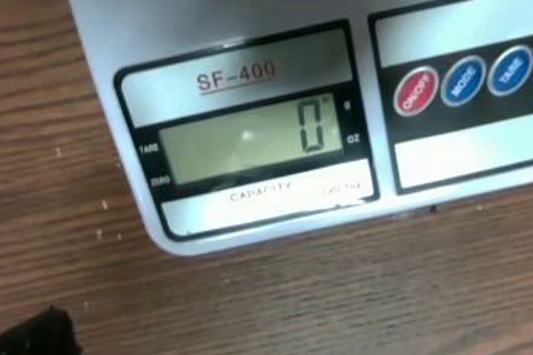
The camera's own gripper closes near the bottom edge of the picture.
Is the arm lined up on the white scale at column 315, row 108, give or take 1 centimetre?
no
